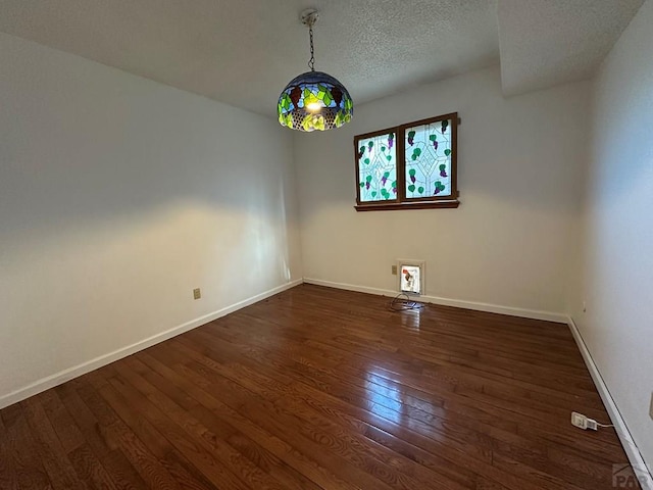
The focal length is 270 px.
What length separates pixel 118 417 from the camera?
5.47 feet

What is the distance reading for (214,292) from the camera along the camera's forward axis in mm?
3104

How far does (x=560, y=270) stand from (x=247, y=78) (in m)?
3.40

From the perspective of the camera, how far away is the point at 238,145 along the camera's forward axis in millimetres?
3283

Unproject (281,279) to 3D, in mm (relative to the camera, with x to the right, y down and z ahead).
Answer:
(-660, 497, 3977)

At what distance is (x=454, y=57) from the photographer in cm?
238

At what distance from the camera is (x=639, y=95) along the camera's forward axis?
133 cm

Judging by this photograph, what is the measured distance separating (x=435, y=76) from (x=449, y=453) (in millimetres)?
3066

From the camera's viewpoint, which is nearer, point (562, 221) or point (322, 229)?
point (562, 221)

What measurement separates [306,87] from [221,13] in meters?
0.83

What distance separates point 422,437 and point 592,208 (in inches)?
80.1

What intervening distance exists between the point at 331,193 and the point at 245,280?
163 cm

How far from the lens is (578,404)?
157 centimetres

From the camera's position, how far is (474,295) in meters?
2.96

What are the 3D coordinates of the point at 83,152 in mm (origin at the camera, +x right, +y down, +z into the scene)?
(-1875, -712, 2109)

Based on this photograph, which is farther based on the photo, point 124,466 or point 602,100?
point 602,100

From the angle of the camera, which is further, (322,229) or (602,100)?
(322,229)

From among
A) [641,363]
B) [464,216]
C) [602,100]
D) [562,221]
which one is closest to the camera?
[641,363]

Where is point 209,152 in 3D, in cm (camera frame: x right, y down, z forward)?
(-127, -101, 298)

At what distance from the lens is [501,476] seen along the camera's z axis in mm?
1190

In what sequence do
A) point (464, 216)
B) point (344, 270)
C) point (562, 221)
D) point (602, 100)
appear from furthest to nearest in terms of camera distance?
point (344, 270) → point (464, 216) → point (562, 221) → point (602, 100)

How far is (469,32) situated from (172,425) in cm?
327

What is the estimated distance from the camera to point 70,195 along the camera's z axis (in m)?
2.06
